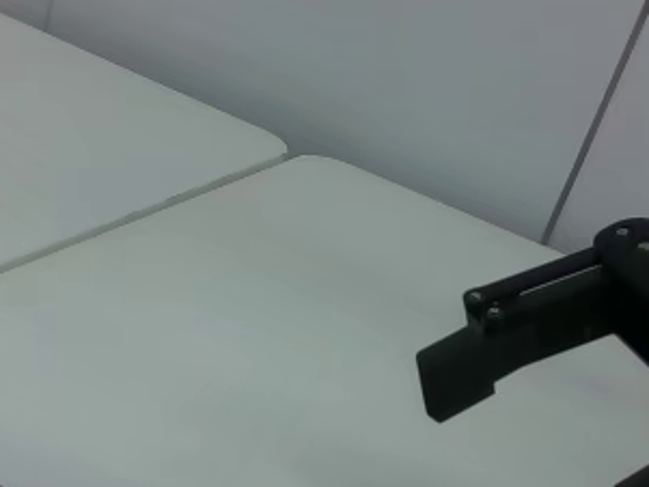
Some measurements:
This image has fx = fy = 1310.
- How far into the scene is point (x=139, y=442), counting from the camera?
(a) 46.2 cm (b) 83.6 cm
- a
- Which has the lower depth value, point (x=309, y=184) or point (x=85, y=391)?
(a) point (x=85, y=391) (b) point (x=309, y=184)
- a
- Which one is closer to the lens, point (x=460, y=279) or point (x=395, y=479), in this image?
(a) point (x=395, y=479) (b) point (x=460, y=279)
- a
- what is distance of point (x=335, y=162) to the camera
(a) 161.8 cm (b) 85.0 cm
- b
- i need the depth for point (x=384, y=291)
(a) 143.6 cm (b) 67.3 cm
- b
